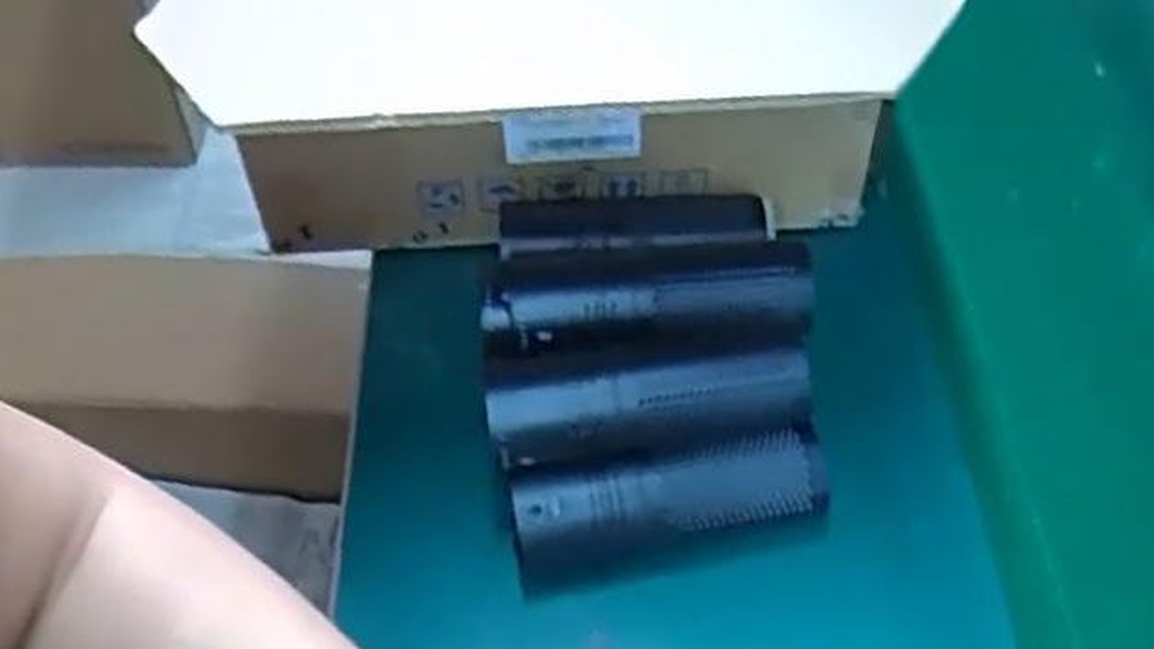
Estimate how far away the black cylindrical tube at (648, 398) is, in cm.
60.6
